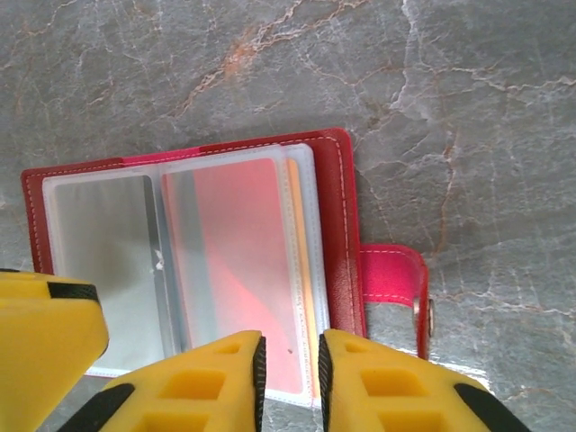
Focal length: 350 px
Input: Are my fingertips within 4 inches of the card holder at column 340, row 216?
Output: Yep
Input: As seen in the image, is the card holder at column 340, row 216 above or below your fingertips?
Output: In the image, the card holder at column 340, row 216 is above the fingertips.
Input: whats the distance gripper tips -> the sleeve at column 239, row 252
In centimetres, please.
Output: Close to 4.8 centimetres.
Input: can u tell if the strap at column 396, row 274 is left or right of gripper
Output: Easy: right.
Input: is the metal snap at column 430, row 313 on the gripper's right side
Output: Yep
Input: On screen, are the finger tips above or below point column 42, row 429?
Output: The finger tips appear above point column 42, row 429 in the picture.
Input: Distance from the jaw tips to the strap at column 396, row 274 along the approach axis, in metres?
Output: It's 0.034 metres.
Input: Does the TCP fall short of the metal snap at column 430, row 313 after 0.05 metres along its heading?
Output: Nope
